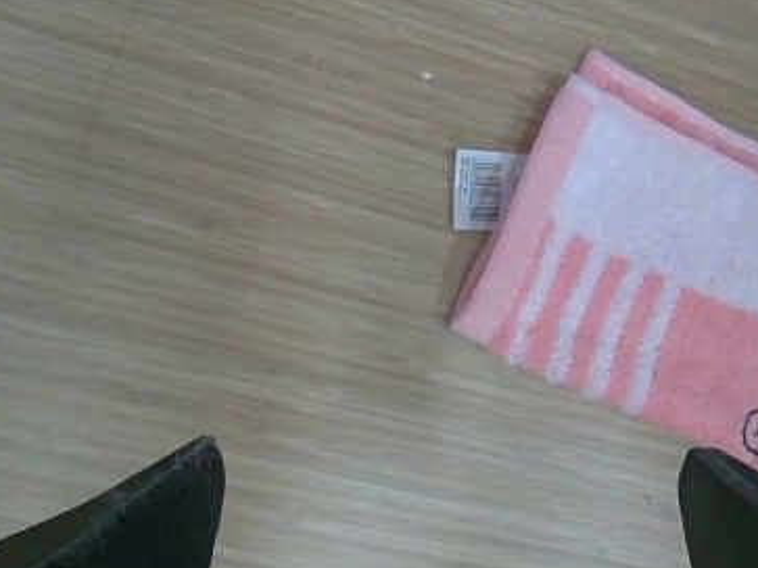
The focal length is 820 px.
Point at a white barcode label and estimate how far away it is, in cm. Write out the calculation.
Location: (487, 176)
Edges: (485, 228), (490, 151)
Size in pixels = √((490 - 485)² + (228 - 151)²) = 77 px
Real size ≈ 3.0 cm
Depth = focal length × real size / size in pixels = 820 × 3.0 / 77 = 31.9 cm
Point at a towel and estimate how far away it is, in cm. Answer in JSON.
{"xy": [673, 272], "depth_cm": 33.8}
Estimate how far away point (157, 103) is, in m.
0.294
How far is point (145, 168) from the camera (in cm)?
29.5
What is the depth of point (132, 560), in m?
0.106
